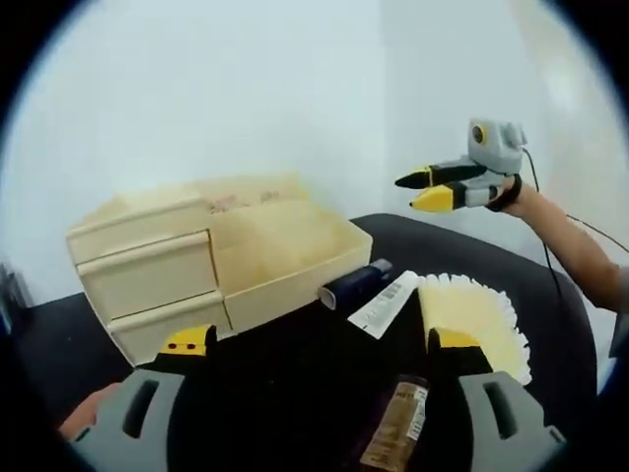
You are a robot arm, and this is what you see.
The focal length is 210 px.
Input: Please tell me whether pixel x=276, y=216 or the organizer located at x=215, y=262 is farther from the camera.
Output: pixel x=276, y=216
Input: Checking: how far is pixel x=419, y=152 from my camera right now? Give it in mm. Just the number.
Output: 537
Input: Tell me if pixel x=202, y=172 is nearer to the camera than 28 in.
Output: Yep.
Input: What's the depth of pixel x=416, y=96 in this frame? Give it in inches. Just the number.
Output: 18.7
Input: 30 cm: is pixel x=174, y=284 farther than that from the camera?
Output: Nope.
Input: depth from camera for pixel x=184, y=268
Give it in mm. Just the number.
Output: 147
